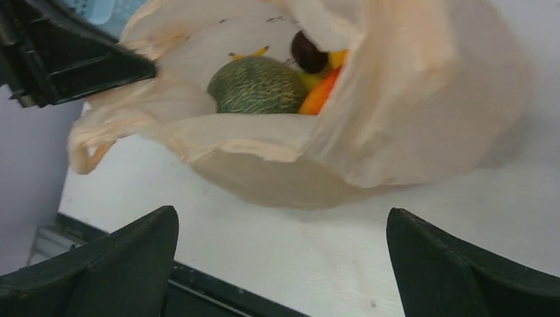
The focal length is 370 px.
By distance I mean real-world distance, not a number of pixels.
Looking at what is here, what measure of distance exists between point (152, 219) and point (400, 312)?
0.333m

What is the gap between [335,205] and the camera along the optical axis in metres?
0.429

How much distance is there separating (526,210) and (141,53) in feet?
1.227

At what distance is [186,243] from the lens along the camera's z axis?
1.761 ft

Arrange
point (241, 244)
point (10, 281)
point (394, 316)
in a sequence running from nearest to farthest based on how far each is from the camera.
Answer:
point (10, 281) < point (394, 316) < point (241, 244)

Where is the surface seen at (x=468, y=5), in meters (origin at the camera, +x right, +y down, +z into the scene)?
(0.202, -0.163, 0.392)

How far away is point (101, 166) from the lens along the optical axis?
66.9 cm

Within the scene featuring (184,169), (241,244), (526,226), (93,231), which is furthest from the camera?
(93,231)

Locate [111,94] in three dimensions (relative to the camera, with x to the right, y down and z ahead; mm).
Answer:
(-145, -55, 324)

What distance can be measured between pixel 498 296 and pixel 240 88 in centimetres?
33.5

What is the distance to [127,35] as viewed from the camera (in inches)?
12.51

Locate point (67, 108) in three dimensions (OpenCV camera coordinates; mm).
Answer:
(-438, -102, 775)

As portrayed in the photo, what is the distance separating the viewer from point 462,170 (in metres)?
0.360

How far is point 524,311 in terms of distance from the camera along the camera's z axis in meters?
0.061

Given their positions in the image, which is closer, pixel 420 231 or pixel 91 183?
pixel 420 231

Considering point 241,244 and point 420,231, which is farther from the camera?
point 241,244

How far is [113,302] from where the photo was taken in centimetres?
9.1

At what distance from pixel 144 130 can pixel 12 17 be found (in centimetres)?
12.7

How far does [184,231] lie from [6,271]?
0.443 meters

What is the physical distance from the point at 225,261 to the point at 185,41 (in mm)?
290

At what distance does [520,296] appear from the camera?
0.204 ft

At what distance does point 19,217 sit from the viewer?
72.6 cm
